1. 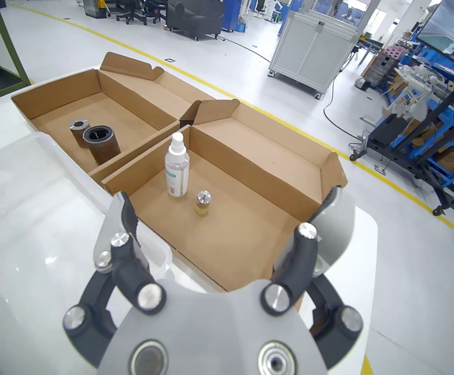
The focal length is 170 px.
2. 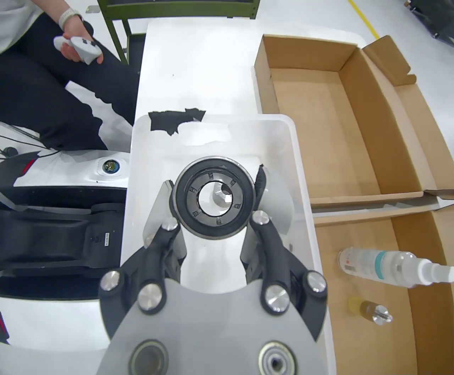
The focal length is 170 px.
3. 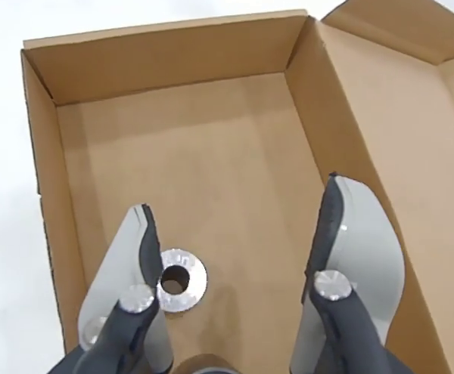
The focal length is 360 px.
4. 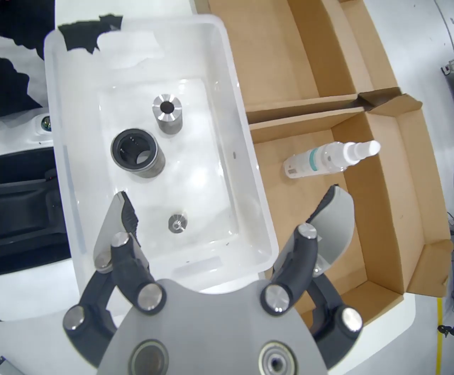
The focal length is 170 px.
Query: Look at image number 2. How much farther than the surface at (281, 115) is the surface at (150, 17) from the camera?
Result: The camera's distance to the surface at (150, 17) is greater than its distance to the surface at (281, 115) by 18.2 inches.
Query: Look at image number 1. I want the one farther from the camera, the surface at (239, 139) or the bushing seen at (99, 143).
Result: Comparing the bushing seen at (99, 143) and the surface at (239, 139), the more distant object is the surface at (239, 139).
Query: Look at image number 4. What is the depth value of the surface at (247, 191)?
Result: Along the camera's viewing axis, the surface at (247, 191) is 8.5 inches out.
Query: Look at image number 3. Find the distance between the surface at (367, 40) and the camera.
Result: The estimated depth of the surface at (367, 40) from the camera is 12.4 inches.
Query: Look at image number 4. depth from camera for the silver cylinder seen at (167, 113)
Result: The camera depth at the silver cylinder seen at (167, 113) is 8.7 inches.
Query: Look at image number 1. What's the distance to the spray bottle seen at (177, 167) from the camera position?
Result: The image puts the spray bottle seen at (177, 167) at a depth of 10.6 inches.
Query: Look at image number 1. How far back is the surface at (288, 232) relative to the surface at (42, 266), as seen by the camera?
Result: Behind the surface at (42, 266), at a greater camera distance, sits the surface at (288, 232), by 4.2 inches.
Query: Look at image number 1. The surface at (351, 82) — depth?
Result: The camera sees the surface at (351, 82) at a depth of 132.7 inches.
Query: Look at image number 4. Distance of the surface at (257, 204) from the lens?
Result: In camera coordinates, the surface at (257, 204) has a depth of 7.7 inches.
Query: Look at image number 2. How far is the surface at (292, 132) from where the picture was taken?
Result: The distance from the camera to the surface at (292, 132) is 8.2 inches.
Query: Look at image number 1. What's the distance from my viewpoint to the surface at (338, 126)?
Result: The distance between the lens and the surface at (338, 126) is 78.7 inches.
